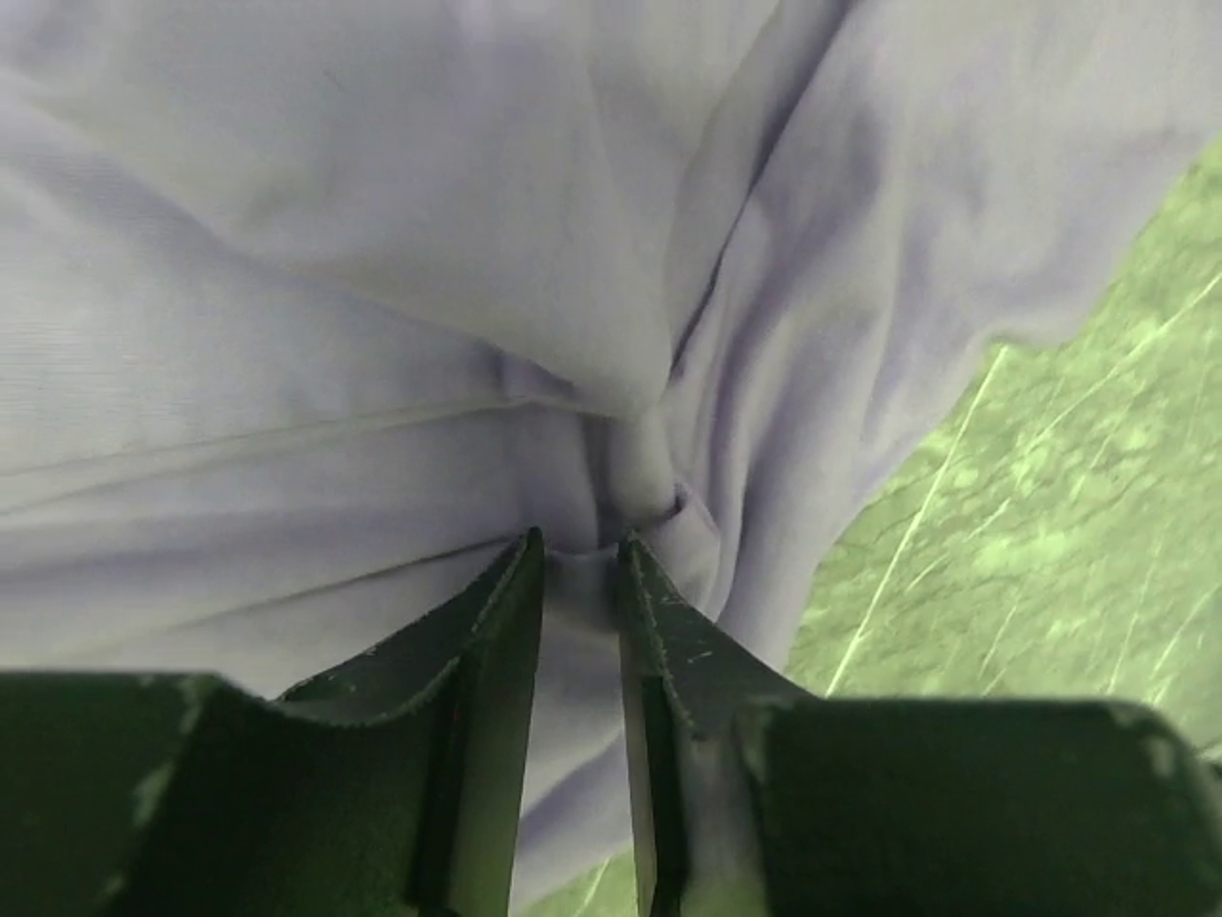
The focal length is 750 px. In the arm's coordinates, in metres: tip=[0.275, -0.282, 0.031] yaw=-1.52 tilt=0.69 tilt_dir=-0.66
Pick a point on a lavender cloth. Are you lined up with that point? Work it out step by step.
Lavender cloth: pixel (384, 285)
Spot straight below the gripper: (549, 523)
Error right in the picture: about -0.029 m
Error up in the picture: about 0.052 m
Picture right, in the arm's axes = (cos(yaw), sin(yaw)) = (cos(-1.52), sin(-1.52)) = (0.051, -0.999)
Picture up, in the arm's axes = (-sin(yaw), cos(yaw)) = (0.999, 0.051)
Move = error right * picture right + error up * picture up = -0.029 * (0.051, -0.999) + 0.052 * (0.999, 0.051) = (0.050, 0.032) m
Goal = tip + move = (0.275, -0.282) + (0.050, 0.032) = (0.325, -0.250) m
Length of the move = sqrt(0.050^2 + 0.032^2) = 0.059 m
Lined up (within 0.02 m)? 0.059 >= 0.02, so no
